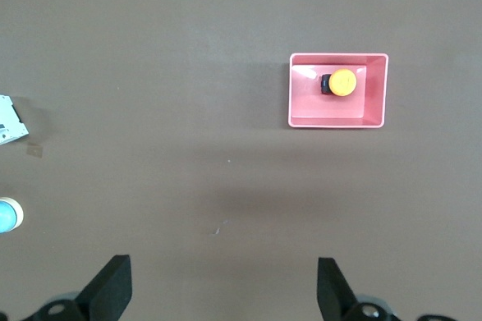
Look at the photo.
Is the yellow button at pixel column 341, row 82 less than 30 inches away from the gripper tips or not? Yes
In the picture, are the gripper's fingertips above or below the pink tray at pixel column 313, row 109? The gripper's fingertips appear below the pink tray at pixel column 313, row 109 in the picture.
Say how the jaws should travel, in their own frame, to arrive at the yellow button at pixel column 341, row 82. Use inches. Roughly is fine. Move 6 inches to the right, 5 inches up and 12 inches forward.
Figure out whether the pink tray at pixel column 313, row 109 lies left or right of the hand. Right, that's it.
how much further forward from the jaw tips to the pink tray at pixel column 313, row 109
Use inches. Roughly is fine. That'd be 15 inches.
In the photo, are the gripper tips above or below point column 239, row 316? The gripper tips appear above point column 239, row 316 in the photo.
